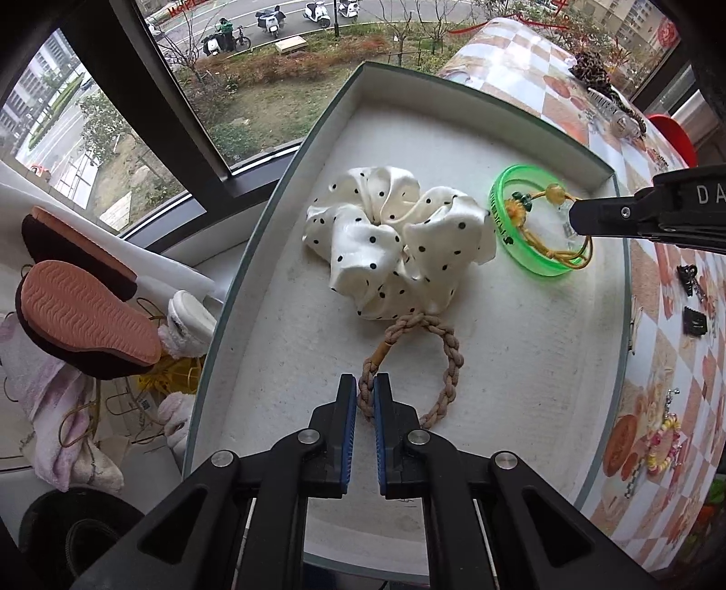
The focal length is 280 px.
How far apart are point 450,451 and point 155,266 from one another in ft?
2.062

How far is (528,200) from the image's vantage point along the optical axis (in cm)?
14.6

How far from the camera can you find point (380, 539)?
0.120 metres

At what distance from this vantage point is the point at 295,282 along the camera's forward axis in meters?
0.145

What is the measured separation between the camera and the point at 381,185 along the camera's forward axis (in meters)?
0.126

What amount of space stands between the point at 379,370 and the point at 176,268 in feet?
1.996

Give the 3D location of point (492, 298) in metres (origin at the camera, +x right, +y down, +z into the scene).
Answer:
(0.070, -0.007, 0.144)

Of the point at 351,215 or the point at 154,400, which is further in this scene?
the point at 154,400

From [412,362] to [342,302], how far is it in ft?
0.153

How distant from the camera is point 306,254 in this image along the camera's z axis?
147mm

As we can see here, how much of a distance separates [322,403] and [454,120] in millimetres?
210

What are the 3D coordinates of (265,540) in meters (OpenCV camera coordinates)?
(-0.021, 0.047, 0.040)

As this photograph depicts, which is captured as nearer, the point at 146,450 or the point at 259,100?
the point at 146,450

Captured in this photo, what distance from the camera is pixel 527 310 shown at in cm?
14.4

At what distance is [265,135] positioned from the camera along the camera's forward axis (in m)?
1.290

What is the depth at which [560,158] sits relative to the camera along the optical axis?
0.506 feet

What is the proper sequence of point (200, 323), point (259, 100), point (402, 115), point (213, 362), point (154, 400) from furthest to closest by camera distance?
point (259, 100) > point (154, 400) > point (200, 323) > point (402, 115) > point (213, 362)
